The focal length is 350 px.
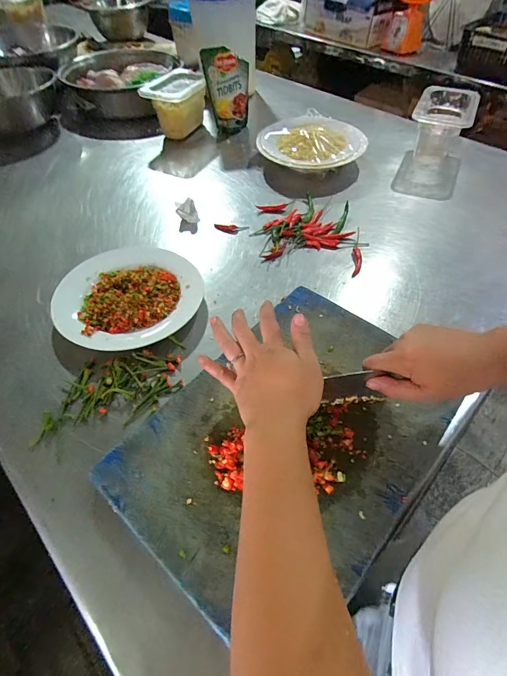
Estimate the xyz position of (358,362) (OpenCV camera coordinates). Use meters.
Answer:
(0.123, 0.028, 0.416)

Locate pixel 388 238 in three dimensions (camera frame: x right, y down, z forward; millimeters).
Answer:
(231, -171, 607)

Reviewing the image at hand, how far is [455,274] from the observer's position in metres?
0.54

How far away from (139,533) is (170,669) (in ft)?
0.32

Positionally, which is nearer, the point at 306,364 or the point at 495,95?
the point at 306,364

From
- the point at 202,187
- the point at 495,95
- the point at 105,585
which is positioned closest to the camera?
the point at 105,585

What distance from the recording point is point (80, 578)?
30.5cm

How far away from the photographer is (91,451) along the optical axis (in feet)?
1.24

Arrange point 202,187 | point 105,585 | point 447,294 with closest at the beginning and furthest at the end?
point 105,585 < point 447,294 < point 202,187

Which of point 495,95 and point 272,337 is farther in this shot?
point 495,95

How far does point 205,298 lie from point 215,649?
0.38 metres

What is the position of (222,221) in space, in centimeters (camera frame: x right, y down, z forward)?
(-5.6, -21.1, 63.8)

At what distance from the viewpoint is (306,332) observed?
32.8 cm

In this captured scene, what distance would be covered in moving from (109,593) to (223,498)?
11.7 cm

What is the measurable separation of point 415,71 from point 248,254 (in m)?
1.56

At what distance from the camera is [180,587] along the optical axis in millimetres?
287

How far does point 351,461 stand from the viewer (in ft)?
1.14

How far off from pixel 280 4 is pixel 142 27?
35.07 inches

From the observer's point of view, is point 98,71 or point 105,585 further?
point 98,71

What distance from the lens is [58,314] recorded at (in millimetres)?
459

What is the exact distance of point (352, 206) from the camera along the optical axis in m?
0.66

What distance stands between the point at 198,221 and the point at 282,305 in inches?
10.69

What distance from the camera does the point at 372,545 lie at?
308 millimetres
